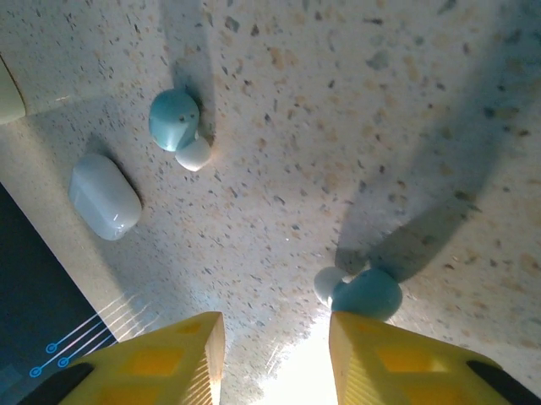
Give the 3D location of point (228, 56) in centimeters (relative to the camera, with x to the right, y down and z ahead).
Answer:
(-1.2, -4.1, 9.0)

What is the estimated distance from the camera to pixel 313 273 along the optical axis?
11.7cm

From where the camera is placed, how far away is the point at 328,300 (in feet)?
0.345

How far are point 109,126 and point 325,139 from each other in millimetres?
123

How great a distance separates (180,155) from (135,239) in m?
0.139

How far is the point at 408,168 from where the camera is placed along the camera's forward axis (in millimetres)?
74

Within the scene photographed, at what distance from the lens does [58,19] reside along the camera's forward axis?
0.457 feet

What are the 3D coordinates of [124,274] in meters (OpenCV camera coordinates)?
(-0.135, 0.063, 0.303)

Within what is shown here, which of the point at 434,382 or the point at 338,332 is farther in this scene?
the point at 338,332

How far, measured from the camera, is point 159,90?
0.119 m

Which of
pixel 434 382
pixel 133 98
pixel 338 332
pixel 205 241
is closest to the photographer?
pixel 434 382

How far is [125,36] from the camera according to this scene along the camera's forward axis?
0.115m

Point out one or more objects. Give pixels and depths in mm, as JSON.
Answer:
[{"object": "small teal earbud", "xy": [369, 294], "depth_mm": 88}]

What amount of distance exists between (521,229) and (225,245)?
10.9 centimetres

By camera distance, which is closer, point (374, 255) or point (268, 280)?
point (374, 255)

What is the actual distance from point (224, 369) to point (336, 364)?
0.196m

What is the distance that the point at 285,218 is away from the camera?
0.111m

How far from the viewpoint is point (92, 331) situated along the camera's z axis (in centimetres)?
66.4
